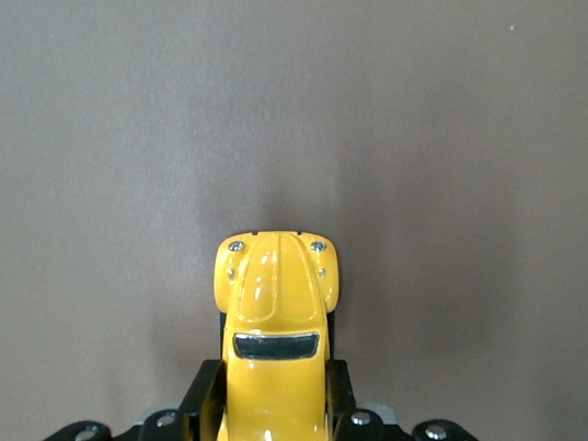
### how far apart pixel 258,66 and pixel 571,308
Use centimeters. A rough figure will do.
Around 16 cm.

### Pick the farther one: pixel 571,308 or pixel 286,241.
Pixel 571,308 is farther.

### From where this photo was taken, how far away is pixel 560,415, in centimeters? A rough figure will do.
It's roughly 18 cm from the lens.

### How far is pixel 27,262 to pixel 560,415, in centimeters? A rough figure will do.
The distance is about 23 cm.

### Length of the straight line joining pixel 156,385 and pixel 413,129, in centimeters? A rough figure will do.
They're about 15 cm apart.

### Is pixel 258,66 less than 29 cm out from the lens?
Yep

